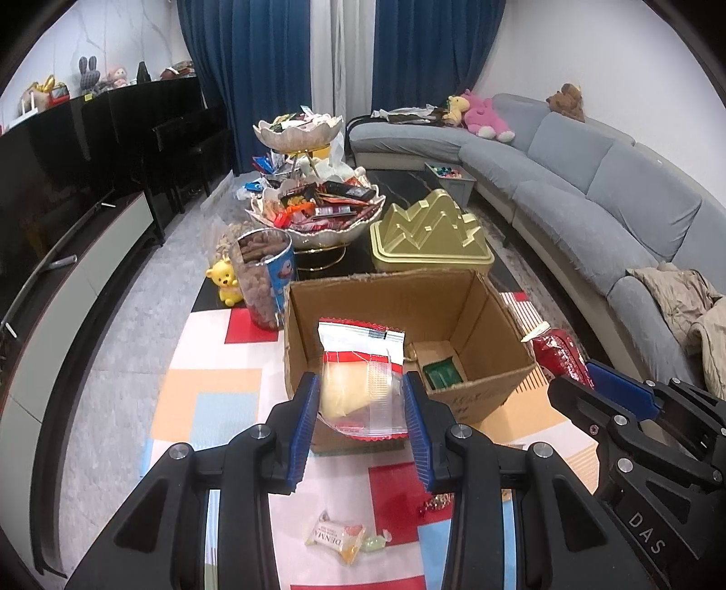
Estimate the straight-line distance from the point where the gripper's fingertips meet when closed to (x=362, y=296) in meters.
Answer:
0.202

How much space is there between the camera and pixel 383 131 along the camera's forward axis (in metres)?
1.626

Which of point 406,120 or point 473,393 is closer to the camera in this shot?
point 473,393

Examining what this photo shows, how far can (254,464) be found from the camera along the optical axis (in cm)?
6.4

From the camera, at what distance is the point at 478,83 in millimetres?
1917

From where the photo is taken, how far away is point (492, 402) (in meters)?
0.271

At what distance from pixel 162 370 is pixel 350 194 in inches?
35.47

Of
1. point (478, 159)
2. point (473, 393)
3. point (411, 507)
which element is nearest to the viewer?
point (473, 393)

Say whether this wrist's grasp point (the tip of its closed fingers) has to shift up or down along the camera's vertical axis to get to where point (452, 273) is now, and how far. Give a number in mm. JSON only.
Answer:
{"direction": "up", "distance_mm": 77}

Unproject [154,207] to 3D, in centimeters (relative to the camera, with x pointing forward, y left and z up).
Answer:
(126.3, 123.9, 60.8)

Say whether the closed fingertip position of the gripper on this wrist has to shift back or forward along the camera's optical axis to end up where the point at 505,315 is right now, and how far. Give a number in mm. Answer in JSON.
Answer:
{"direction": "forward", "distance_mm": 151}

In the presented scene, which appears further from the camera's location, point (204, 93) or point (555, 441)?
point (204, 93)

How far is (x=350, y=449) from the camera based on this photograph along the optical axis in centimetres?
31.9

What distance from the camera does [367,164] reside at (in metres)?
1.755

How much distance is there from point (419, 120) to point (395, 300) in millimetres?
2011

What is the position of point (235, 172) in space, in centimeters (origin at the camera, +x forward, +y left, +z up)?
(221.1, 117.0, 128.0)

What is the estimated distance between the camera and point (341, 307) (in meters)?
0.335

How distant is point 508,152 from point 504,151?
1.67 inches

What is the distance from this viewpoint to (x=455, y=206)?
399mm

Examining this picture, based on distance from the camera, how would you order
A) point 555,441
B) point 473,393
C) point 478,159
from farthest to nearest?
point 478,159 > point 555,441 > point 473,393

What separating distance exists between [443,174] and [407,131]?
0.407 m

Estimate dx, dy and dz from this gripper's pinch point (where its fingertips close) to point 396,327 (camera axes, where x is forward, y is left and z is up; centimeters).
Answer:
(25.1, -5.1, 0.8)

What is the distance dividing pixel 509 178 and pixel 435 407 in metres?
1.485

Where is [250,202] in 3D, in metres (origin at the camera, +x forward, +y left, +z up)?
(0.542, 0.236, 0.229)

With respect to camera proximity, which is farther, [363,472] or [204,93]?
[204,93]

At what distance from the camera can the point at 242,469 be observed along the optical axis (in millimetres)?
61

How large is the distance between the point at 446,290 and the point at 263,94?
2.513 m
